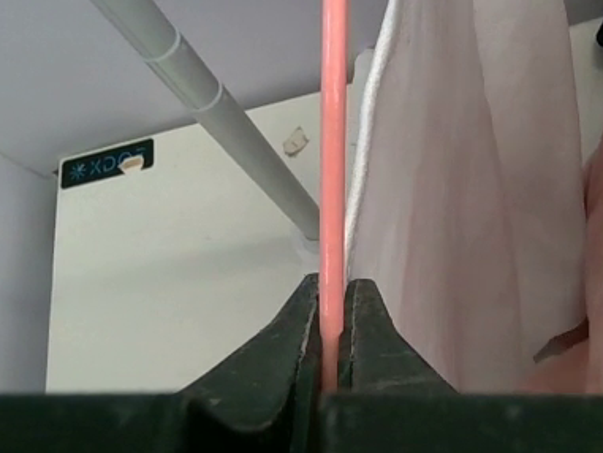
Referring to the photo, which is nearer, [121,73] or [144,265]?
[121,73]

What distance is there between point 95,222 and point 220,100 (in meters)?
0.372

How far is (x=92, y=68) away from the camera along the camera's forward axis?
0.570 meters

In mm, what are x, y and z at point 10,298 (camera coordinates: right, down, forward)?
(-280, 70, 630)

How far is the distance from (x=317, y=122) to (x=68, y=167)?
0.924ft

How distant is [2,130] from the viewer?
636mm

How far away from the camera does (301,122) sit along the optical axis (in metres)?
0.610

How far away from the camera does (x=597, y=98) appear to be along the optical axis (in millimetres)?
512

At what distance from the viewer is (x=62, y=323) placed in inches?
24.76

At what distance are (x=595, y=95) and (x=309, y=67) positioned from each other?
263 millimetres

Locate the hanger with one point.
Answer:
(334, 73)

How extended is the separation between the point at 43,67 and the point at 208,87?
0.307 meters

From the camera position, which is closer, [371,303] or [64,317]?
[371,303]

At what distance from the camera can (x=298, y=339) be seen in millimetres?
102

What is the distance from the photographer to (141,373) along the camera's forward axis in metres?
0.580

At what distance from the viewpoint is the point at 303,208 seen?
463 millimetres

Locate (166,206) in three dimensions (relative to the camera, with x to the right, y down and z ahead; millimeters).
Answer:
(-132, -20, 631)
